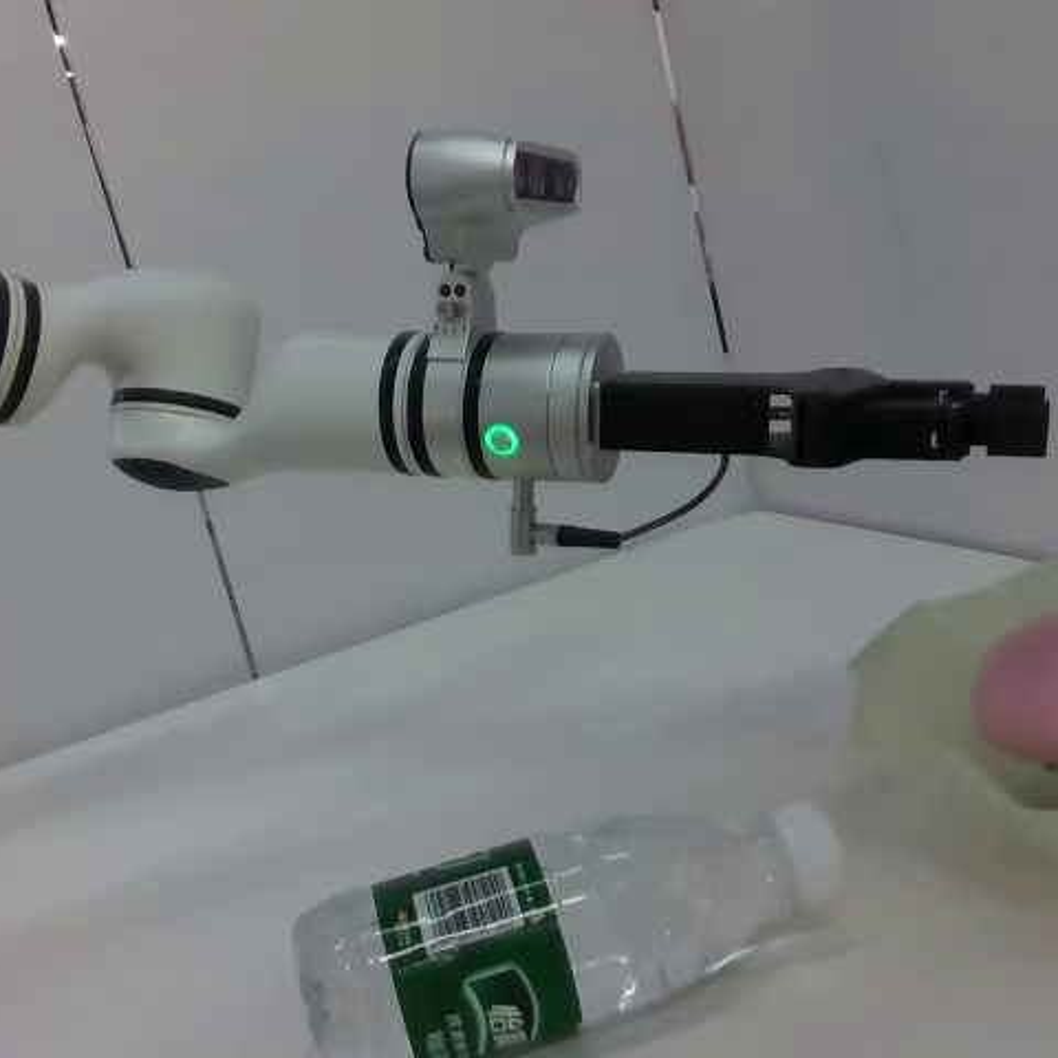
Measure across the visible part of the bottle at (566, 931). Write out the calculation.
Physical size ≈ 17.2 cm
Edge pixels: (308, 1008), (837, 852)
Size in the image = √((837 - 308)² + (1008 - 852)²) = 552 px
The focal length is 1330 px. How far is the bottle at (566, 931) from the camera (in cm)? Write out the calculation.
Depth = focal length · physical size / size in the image = 1330 · 17.2 / 552 = 41.4 cm
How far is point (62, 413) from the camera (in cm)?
86.7
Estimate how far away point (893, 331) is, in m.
0.811
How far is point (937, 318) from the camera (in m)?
0.770
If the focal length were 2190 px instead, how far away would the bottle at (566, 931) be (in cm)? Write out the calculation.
Depth = focal length · physical size / size in the image = 2190 · 17.2 / 552 = 68.2 cm
